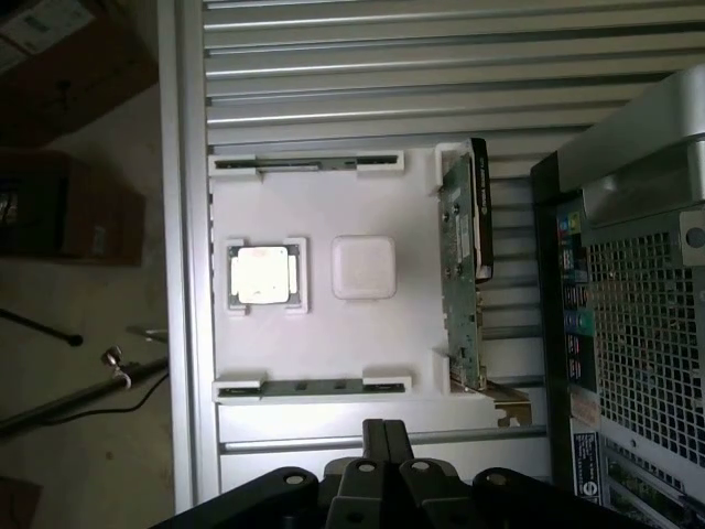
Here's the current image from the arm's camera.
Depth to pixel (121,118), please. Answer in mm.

1250 mm

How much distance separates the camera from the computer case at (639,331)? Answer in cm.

23.7 cm

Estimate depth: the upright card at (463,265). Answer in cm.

28.1 cm

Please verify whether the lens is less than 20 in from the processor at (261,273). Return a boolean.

true

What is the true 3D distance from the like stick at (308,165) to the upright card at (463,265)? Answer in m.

0.136 m

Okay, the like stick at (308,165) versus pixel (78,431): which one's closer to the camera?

the like stick at (308,165)

